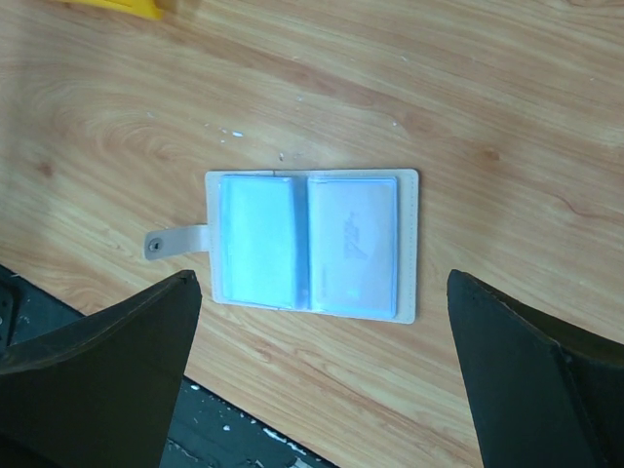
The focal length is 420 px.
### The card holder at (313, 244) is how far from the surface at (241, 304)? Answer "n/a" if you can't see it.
3.1in

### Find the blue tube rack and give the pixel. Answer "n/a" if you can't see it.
n/a

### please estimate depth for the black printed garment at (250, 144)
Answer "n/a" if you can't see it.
n/a

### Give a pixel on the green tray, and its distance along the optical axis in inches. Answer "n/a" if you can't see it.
n/a

